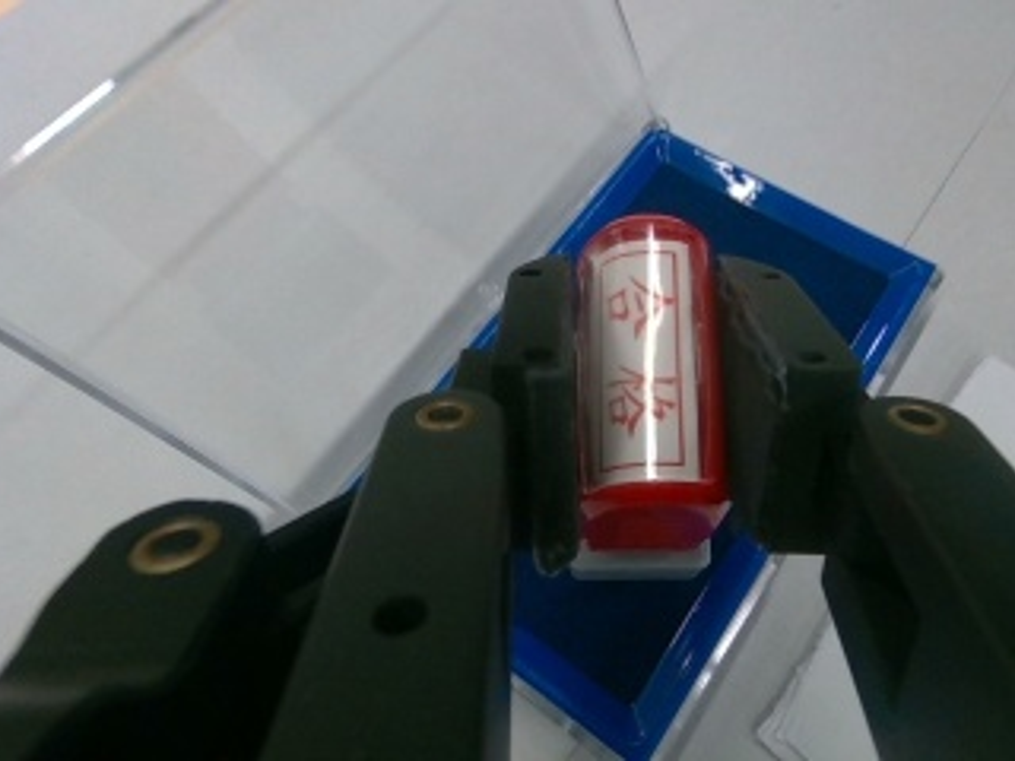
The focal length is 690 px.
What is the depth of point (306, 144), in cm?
18.1
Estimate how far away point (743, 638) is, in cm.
14.9
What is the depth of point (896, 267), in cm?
16.9
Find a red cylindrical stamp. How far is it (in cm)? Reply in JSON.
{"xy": [654, 470], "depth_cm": 9.7}
